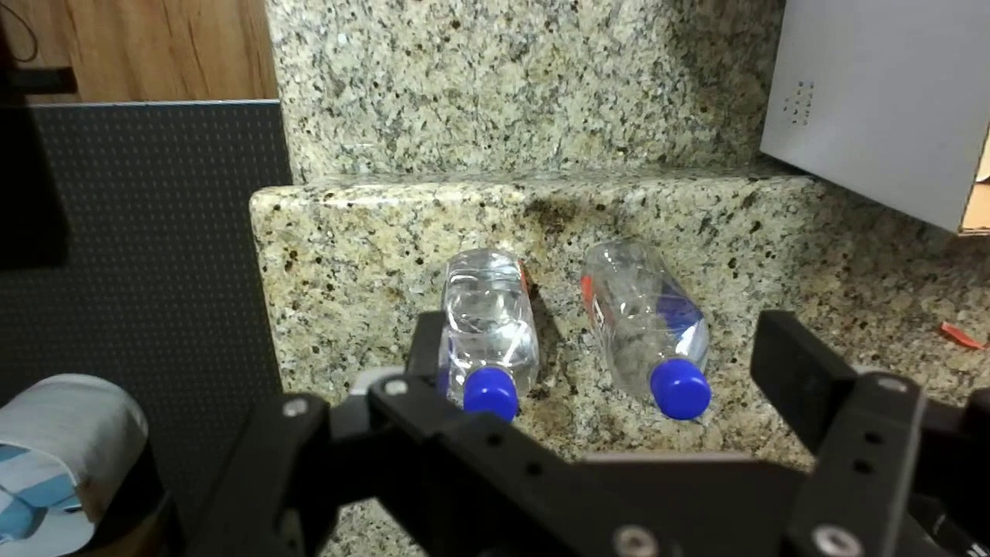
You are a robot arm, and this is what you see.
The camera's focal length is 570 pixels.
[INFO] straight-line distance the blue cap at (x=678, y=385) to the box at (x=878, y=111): 24.5 centimetres
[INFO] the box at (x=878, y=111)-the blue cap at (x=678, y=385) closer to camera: The blue cap
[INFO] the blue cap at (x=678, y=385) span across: 2.9 centimetres
